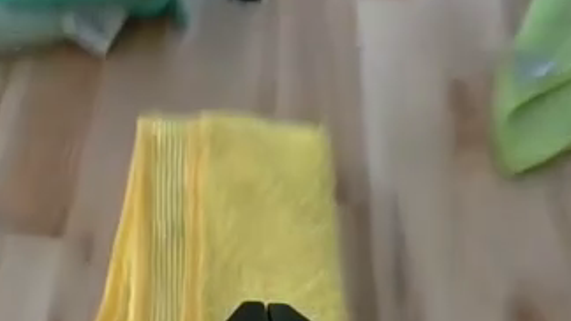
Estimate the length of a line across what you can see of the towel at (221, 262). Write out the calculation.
Actual size: about 9.4 cm
Endpoints: (108, 274), (336, 251)
Size in pixels = sqrt((336 - 108)^2 + (274 - 251)^2) = 229 px
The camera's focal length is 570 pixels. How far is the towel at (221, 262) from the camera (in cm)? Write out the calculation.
Depth = focal length * actual size / size in pixels = 570 * 9.4 / 229 = 23.4 cm
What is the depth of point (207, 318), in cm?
21.4
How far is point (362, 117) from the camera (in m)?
0.28
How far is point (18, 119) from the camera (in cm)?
26.9
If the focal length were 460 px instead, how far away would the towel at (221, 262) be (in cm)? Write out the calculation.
Depth = focal length * actual size / size in pixels = 460 * 9.4 / 229 = 18.9 cm
